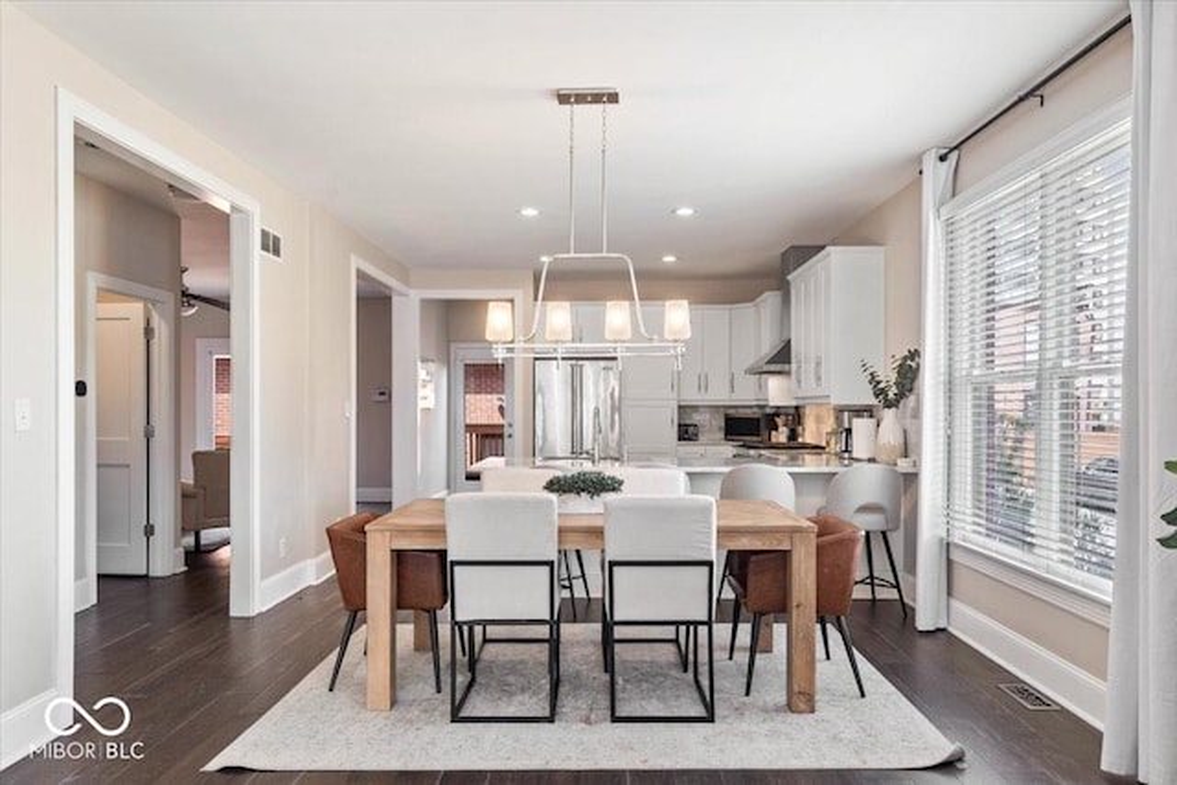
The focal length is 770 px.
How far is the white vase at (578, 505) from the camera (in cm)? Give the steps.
Opposite edges: (557, 504), (603, 503)
Physical size ≈ 20.9 cm
Size in pixels = √((603 - 557)² + (504 - 503)²) = 46 px
Distance from the camera = focal length × physical size / size in pixels = 770 × 20.9 / 46 = 349.8 cm
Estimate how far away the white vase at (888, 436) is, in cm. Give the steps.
Opposite edges: (894, 408), (889, 465)
Physical size ≈ 36.4 cm
Size in pixels = √((894 - 889)² + (465 - 408)²) = 57 px
Distance from the camera = focal length × physical size / size in pixels = 770 × 36.4 / 57 = 491.7 cm
